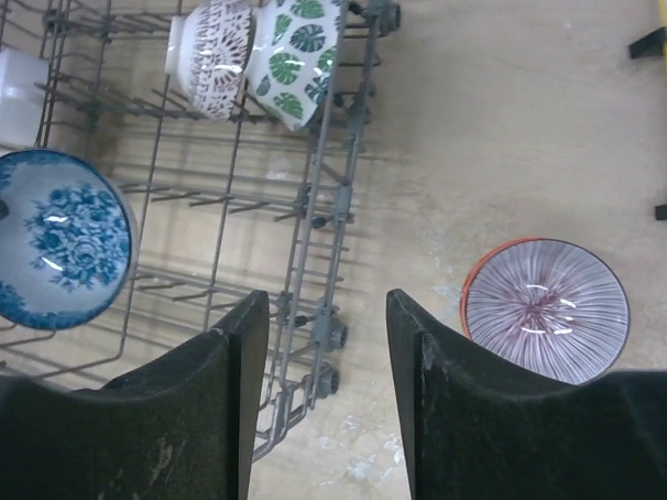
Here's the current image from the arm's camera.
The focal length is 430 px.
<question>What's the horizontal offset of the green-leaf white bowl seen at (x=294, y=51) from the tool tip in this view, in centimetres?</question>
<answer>2.6 centimetres left</answer>
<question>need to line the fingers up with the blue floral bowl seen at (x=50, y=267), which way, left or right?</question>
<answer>left</answer>
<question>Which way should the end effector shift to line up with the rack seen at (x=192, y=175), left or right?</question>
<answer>left</answer>
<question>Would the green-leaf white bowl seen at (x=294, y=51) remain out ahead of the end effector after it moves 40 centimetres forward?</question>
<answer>no</answer>
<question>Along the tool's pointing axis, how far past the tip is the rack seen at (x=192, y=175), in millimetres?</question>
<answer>322 millimetres</answer>
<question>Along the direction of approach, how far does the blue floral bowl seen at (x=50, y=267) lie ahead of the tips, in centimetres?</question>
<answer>10.7 centimetres</answer>
